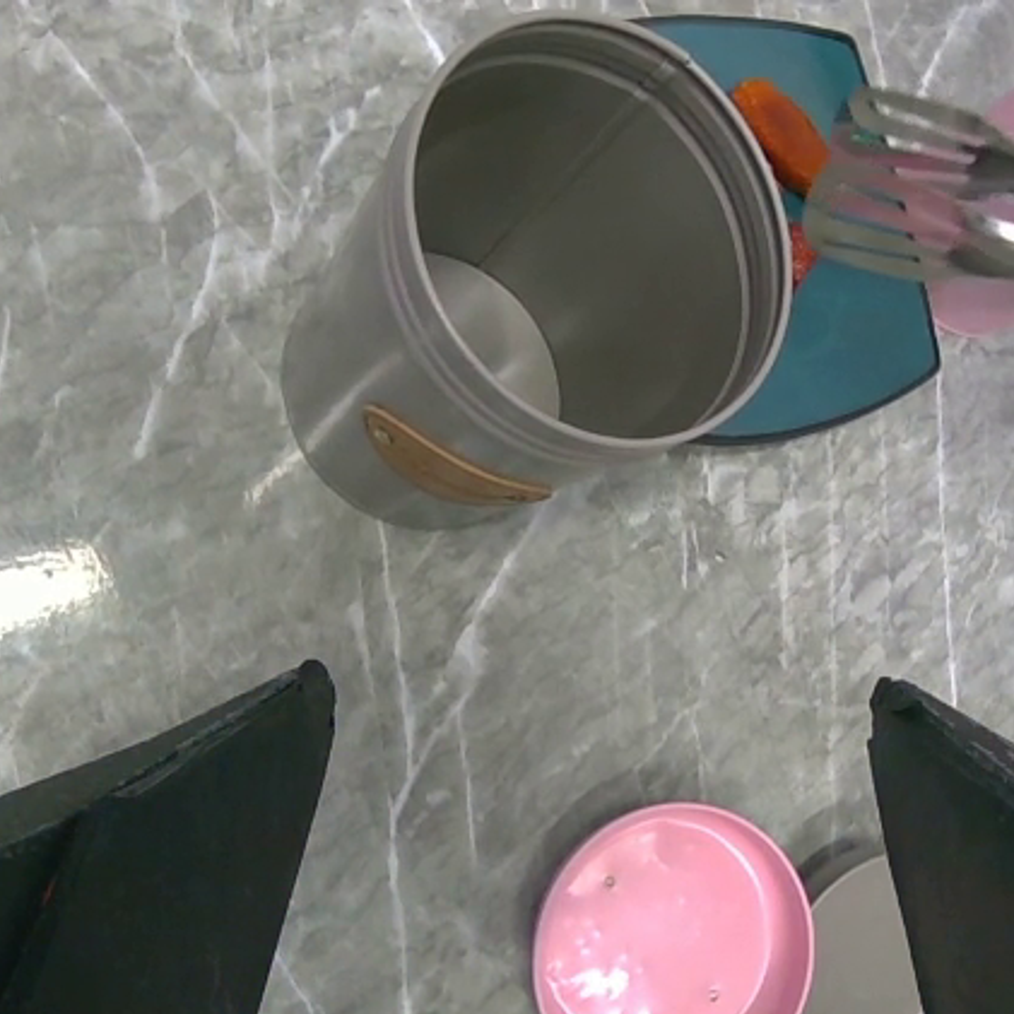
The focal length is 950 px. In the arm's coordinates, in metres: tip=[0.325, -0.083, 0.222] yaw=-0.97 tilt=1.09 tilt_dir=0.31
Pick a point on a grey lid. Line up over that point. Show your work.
Grey lid: at (870, 976)
Where the gripper would land: (334, 702)
Gap right in the picture: about 0.244 m
Gap up in the picture: about -0.121 m
Picture right, in the arm's axes = (cos(yaw), sin(yaw)) = (cos(-0.97), sin(-0.97)) = (0.565, -0.825)
Picture up, in the arm's axes = (-sin(yaw), cos(yaw)) = (0.825, 0.565)
Move = gap right * picture right + gap up * picture up = 0.244 * (0.565, -0.825) + (-0.121) * (0.825, 0.565) = (0.038, -0.270) m
New position = tip + move = (0.325, -0.083) + (0.038, -0.270) = (0.363, -0.353) m
Distance to move = sqrt(0.038^2 + (-0.270)^2) = 0.273 m
Already lined up (within 0.02 m)? 0.273 >= 0.02, so no
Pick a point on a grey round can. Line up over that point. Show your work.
Grey round can: at (386, 386)
Where the gripper would land: (334, 702)
Gap right in the picture: about -0.013 m, ignoring height (the point only appears right of the landing spot because of the viewpoint)
Gap up in the picture: about 0.078 m
Picture right, in the arm's axes = (cos(yaw), sin(yaw)) = (cos(-0.97), sin(-0.97)) = (0.565, -0.825)
Picture up, in the arm's axes = (-sin(yaw), cos(yaw)) = (0.825, 0.565)
Move = gap right * picture right + gap up * picture up = -0.013 * (0.565, -0.825) + 0.078 * (0.825, 0.565) = (0.057, 0.055) m
New position = tip + move = (0.325, -0.083) + (0.057, 0.055) = (0.382, -0.028) m
Distance to move = sqrt(0.057^2 + 0.055^2) = 0.079 m
Already lined up (within 0.02 m)? 0.079 >= 0.02, so no
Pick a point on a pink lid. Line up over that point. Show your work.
Pink lid: at (675, 957)
Where the gripper would land: (334, 702)
Gap right in the picture: about 0.137 m
Gap up in the picture: about -0.100 m
Picture right, in the arm's axes = (cos(yaw), sin(yaw)) = (cos(-0.97), sin(-0.97)) = (0.565, -0.825)
Picture up, in the arm's axes = (-sin(yaw), cos(yaw)) = (0.825, 0.565)
Move = gap right * picture right + gap up * picture up = 0.137 * (0.565, -0.825) + (-0.100) * (0.825, 0.565) = (-0.005, -0.170) m
New position = tip + move = (0.325, -0.083) + (-0.005, -0.170) = (0.320, -0.253) m
Distance to move = sqrt((-0.005)^2 + (-0.170)^2) = 0.170 m
Already lined up (within 0.02 m)? 0.170 >= 0.02, so no
